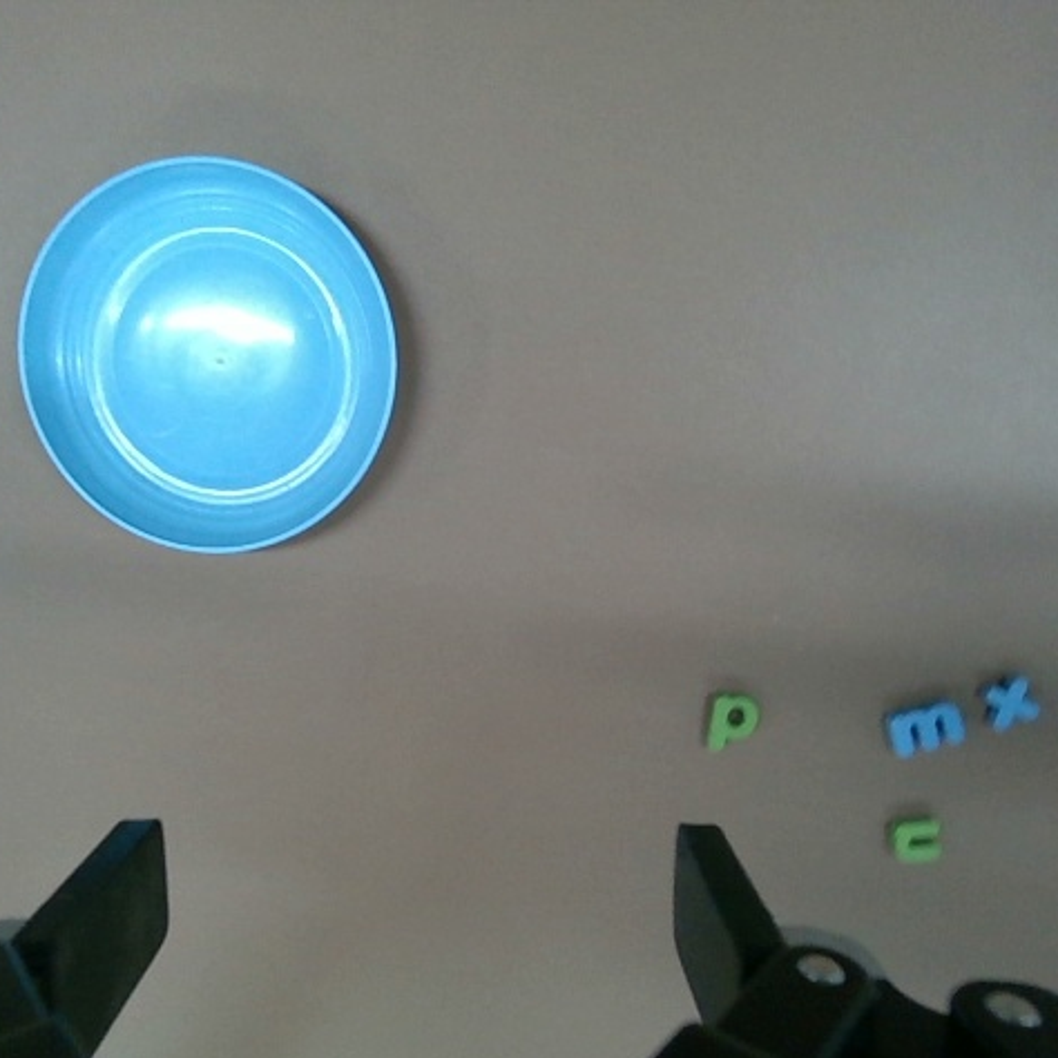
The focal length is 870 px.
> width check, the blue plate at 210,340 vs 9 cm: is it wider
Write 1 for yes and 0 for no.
1
